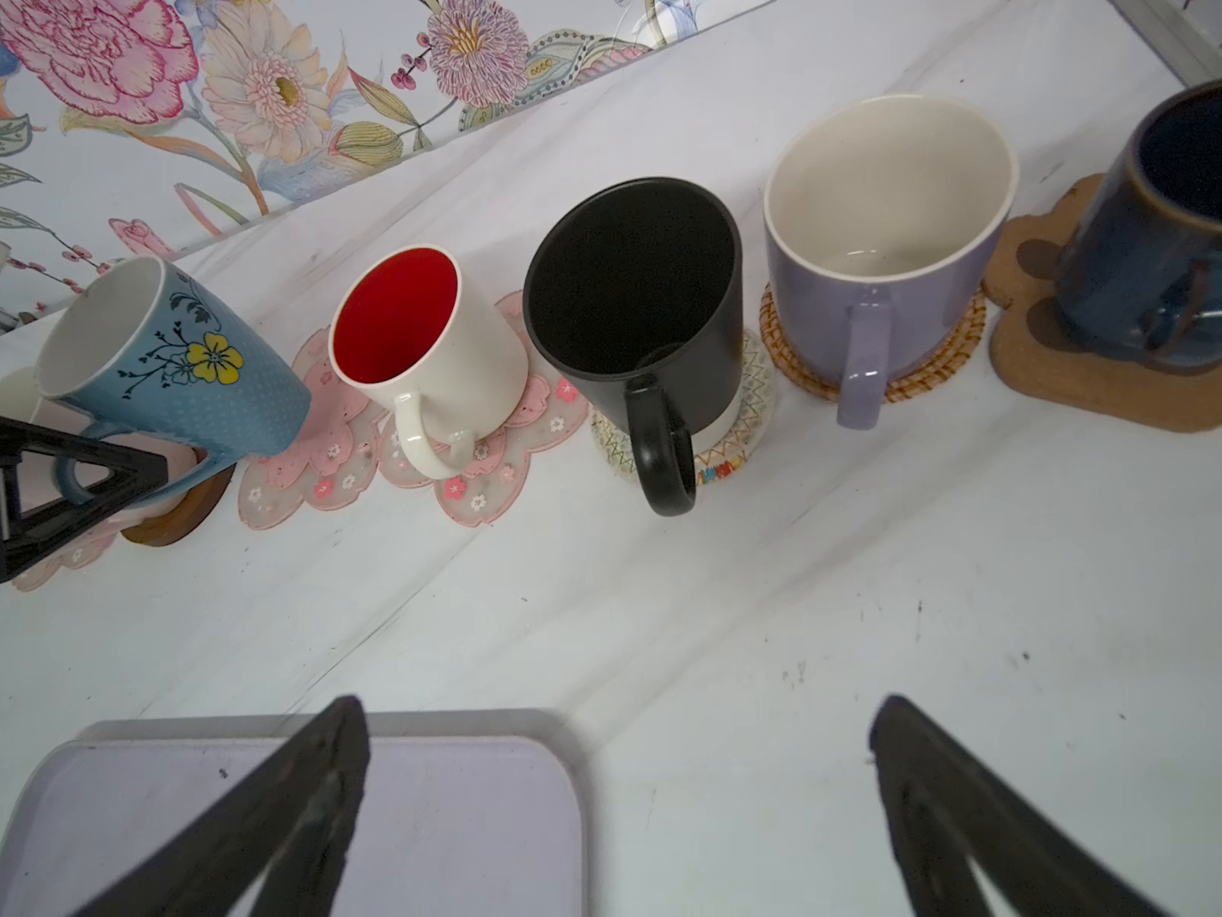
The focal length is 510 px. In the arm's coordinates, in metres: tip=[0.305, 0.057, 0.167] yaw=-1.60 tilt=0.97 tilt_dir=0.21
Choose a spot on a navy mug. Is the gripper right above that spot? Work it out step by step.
Navy mug: pixel (1208, 238)
Spot straight below the gripper: (722, 713)
Offset right in the picture: about 0.173 m
Offset up in the picture: about 0.123 m
Picture right, in the arm's axes = (cos(yaw), sin(yaw)) = (cos(-1.60), sin(-1.60)) = (-0.029, -1.000)
Picture up, in the arm's axes = (-sin(yaw), cos(yaw)) = (1.000, -0.029)
Move = offset right * picture right + offset up * picture up = 0.173 * (-0.029, -1.000) + 0.123 * (1.000, -0.029) = (0.118, -0.177) m
New position = tip + move = (0.305, 0.057) + (0.118, -0.177) = (0.423, -0.120) m
Distance to move = sqrt(0.118^2 + (-0.177)^2) = 0.213 m
Lined up (within 0.02 m)? 0.213 >= 0.02, so no
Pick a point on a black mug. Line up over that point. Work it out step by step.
Black mug: pixel (638, 301)
Spot straight below the gripper: (722, 713)
Offset right in the picture: about -0.017 m
Offset up in the picture: about 0.177 m
Picture right, in the arm's axes = (cos(yaw), sin(yaw)) = (cos(-1.60), sin(-1.60)) = (-0.029, -1.000)
Picture up, in the arm's axes = (-sin(yaw), cos(yaw)) = (1.000, -0.029)
Move = offset right * picture right + offset up * picture up = -0.017 * (-0.029, -1.000) + 0.177 * (1.000, -0.029) = (0.177, 0.012) m
New position = tip + move = (0.305, 0.057) + (0.177, 0.012) = (0.482, 0.069) m
Distance to move = sqrt(0.177^2 + 0.012^2) = 0.177 m
Lined up before moving (within 0.02 m)? 0.177 >= 0.02, so no
